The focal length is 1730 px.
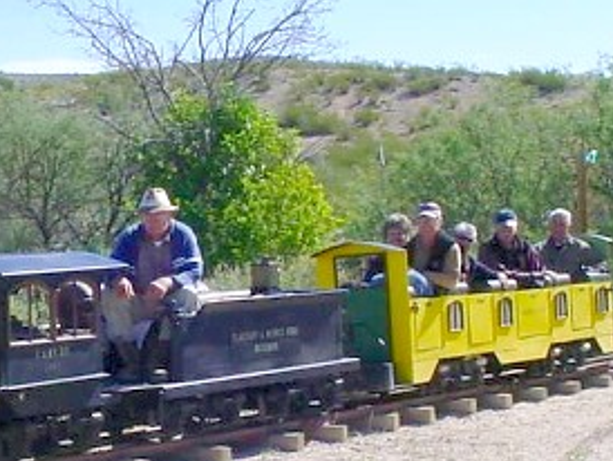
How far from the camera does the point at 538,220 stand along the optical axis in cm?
3217

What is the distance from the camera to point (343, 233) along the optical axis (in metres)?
33.6

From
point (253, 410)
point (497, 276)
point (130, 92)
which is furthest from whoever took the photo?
point (130, 92)

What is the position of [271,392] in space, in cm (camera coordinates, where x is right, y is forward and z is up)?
(-34, 1683, -158)

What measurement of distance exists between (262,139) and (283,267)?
2.19 m

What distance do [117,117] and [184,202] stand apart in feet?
17.9

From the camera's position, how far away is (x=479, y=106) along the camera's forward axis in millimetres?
36521

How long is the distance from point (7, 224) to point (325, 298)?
44.4ft

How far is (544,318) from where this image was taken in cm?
2097

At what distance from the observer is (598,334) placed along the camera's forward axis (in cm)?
2227

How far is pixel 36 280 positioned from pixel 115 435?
2.21 metres

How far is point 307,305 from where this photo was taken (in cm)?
1705

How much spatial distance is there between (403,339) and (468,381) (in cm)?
196

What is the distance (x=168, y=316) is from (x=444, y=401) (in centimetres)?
481

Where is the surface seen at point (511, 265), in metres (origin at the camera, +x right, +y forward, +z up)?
(2.45, 21.02, -0.42)

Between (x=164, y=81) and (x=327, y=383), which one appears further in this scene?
(x=164, y=81)

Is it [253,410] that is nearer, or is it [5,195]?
[253,410]

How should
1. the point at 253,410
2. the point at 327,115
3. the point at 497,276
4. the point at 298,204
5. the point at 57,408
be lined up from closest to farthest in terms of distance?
the point at 57,408 → the point at 253,410 → the point at 497,276 → the point at 298,204 → the point at 327,115

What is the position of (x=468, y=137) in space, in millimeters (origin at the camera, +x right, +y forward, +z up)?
(3093, 33648, 1768)

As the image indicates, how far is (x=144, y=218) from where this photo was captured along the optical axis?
15.3m

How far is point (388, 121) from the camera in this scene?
78291 mm

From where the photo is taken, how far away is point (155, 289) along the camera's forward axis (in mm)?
14994
